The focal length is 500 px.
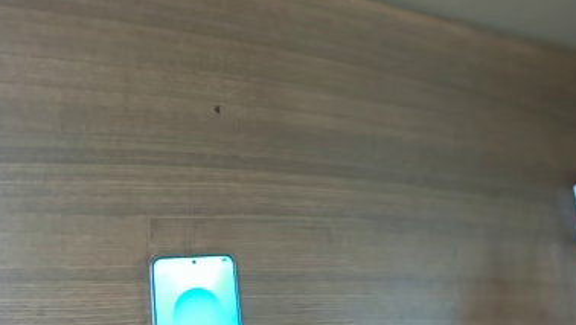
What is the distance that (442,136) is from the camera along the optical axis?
22.47 inches

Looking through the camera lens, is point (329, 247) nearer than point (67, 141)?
No

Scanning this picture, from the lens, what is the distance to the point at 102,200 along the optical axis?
38.4cm

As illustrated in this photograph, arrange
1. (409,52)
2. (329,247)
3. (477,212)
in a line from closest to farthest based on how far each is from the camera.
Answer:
(329,247) → (477,212) → (409,52)

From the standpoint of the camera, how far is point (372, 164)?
0.51 metres

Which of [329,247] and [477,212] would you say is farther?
[477,212]

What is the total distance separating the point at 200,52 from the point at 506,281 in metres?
0.40

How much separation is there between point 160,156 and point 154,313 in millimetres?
131

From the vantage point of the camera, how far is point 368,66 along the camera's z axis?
0.56 metres

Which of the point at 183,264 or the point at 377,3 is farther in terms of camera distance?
the point at 377,3

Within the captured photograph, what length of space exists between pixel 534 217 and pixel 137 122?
18.08 inches

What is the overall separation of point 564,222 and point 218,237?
17.20 inches

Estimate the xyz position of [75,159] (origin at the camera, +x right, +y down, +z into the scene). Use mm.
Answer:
(-171, -3, 386)

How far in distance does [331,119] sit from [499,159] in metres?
0.23

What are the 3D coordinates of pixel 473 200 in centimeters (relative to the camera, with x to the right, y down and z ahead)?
(20.3, 4.3, 55.7)

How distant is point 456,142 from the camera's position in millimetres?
577

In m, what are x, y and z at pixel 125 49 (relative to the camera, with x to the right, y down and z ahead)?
(-0.146, -0.101, 0.440)

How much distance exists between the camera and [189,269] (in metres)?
0.39

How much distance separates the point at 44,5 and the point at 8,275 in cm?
23.3

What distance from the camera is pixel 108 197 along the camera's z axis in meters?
0.39

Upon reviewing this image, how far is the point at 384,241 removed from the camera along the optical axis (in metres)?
0.49

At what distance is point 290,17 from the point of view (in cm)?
53.5

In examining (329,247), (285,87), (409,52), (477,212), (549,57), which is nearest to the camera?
(329,247)
